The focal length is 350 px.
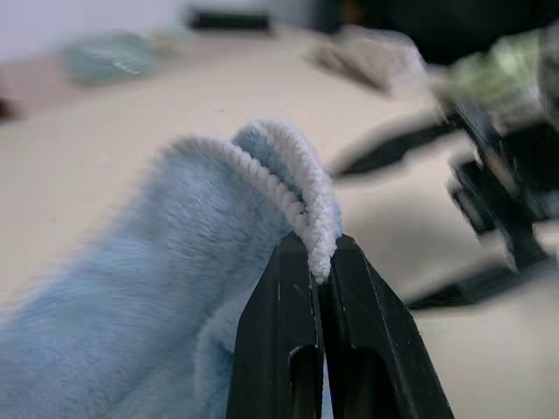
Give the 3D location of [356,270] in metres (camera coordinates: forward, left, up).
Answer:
(0.072, -0.016, -0.012)

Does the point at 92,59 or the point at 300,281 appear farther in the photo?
the point at 92,59

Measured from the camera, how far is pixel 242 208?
0.356 ft

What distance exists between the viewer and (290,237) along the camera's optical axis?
0.08 m

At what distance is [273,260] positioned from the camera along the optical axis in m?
0.07

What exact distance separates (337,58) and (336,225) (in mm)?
528

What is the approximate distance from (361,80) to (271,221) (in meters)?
0.50

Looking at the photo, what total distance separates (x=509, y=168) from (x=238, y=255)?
0.13 metres

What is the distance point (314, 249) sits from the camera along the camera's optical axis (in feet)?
0.25

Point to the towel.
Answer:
(175,262)

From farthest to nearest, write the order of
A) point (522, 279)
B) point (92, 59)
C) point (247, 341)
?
1. point (92, 59)
2. point (522, 279)
3. point (247, 341)

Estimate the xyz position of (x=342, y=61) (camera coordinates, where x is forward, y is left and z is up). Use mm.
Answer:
(536, -101, 235)

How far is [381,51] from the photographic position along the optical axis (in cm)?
53.7

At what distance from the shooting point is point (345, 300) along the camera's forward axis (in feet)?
0.22

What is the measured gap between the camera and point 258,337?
0.198ft

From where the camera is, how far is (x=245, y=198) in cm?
10.8

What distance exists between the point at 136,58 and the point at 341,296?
534mm

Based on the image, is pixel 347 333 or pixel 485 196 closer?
pixel 347 333
